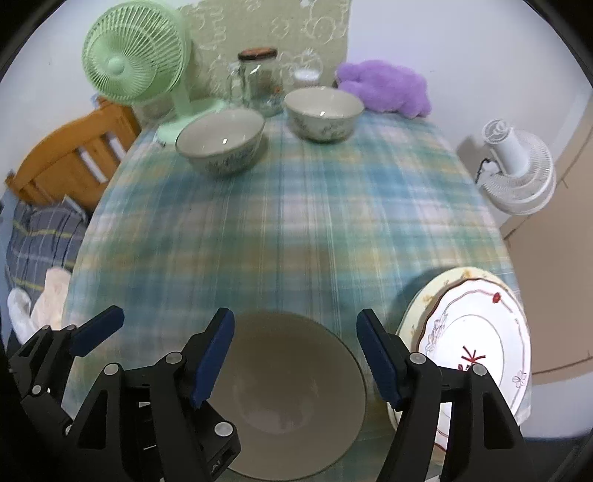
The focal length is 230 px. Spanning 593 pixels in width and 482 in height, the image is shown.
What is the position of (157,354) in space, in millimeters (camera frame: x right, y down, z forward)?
(-149, 108, 198)

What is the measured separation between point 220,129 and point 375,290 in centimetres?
31.0

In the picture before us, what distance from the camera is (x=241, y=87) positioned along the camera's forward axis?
0.330 metres

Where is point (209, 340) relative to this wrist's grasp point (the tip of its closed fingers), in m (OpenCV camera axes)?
(-0.035, -0.002, -0.047)

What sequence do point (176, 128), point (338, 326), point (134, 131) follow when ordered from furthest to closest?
1. point (134, 131)
2. point (176, 128)
3. point (338, 326)

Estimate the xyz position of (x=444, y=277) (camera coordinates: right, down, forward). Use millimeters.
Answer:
(150, 24, 192)

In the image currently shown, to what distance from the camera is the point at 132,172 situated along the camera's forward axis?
33.5 centimetres

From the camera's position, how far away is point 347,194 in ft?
0.956

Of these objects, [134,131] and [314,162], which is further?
[134,131]

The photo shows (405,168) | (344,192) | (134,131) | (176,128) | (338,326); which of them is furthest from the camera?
(134,131)

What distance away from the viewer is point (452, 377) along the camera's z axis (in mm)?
61

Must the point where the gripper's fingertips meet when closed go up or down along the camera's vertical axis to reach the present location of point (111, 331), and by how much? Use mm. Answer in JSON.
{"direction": "down", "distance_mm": 19}

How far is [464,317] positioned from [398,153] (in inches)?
11.17

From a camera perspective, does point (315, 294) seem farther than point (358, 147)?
No

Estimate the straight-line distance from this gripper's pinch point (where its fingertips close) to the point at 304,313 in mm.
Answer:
95

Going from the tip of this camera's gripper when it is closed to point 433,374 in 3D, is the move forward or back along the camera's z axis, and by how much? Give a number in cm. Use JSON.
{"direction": "back", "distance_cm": 6.9}

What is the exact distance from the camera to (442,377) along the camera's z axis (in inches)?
2.44

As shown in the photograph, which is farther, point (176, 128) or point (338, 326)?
point (176, 128)

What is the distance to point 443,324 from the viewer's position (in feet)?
0.562

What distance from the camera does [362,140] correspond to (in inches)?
13.81

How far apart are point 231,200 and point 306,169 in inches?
4.57

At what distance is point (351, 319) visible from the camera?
0.714ft

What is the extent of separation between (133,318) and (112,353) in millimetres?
58

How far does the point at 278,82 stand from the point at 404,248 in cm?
35.5

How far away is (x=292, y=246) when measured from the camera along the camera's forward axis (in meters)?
0.256

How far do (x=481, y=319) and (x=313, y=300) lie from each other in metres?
0.192

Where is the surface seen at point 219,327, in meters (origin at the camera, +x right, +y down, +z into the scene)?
(-0.033, 0.032, 0.092)
